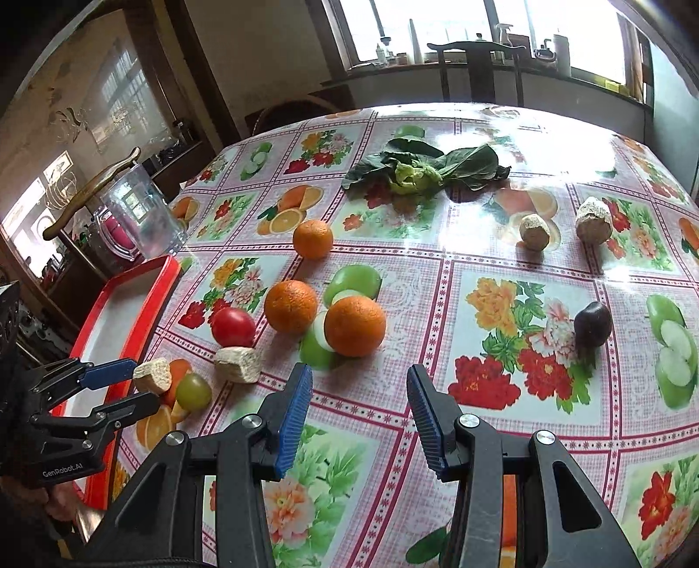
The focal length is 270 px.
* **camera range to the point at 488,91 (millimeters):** 840
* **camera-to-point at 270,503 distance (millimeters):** 112
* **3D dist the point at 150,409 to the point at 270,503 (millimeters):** 103
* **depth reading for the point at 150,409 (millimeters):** 133
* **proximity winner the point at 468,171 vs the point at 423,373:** point at 423,373
